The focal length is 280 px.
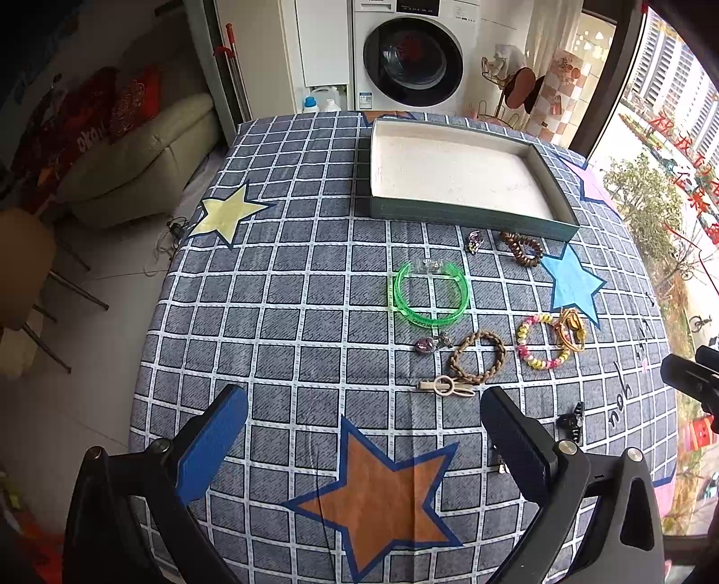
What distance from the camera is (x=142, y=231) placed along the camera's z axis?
1.047 meters

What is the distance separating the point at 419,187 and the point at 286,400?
30.7cm

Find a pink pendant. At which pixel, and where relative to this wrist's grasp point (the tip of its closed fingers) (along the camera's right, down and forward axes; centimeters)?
[431, 343], offset (6.4, -0.1, 12.0)

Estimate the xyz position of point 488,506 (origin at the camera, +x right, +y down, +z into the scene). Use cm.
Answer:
(11.6, 18.2, 18.7)

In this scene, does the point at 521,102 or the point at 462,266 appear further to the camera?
the point at 521,102

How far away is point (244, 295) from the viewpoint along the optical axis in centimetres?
28.1

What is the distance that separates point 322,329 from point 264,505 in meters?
0.179

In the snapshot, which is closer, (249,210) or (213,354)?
(213,354)

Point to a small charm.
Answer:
(473,241)

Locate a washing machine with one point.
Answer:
(413, 53)

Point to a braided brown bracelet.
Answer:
(477, 356)

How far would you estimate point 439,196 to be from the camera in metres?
0.337

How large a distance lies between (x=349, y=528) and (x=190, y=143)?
1.329m

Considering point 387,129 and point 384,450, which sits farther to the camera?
point 387,129

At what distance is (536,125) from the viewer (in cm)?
82.0

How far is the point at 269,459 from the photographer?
211 mm

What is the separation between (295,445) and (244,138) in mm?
518

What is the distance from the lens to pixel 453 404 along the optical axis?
23.2 cm

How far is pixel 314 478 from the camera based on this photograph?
20.4 cm

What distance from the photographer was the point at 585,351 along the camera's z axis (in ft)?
0.806

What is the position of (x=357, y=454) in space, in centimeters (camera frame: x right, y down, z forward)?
(-0.4, 12.6, 21.4)

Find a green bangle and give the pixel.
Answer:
(431,291)

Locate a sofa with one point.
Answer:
(135, 152)
